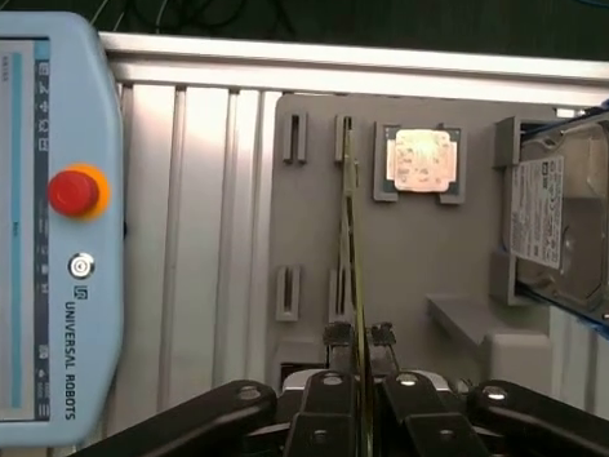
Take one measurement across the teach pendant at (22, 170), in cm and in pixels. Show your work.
Real size ~ 29.2 cm
Endpoints: (22, 13), (22, 446)
Size in the image = 446 - 13 = 433 px
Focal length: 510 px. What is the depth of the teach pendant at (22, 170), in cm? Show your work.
Depth = focal length * real size / size in the image = 510 * 29.2 / 433 = 34.4 cm
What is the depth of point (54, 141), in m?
0.340
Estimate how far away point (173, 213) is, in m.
0.375
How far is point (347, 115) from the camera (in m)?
0.347
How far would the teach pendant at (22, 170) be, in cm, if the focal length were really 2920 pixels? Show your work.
Depth = focal length * real size / size in the image = 2920 * 29.2 / 433 = 196.9 cm
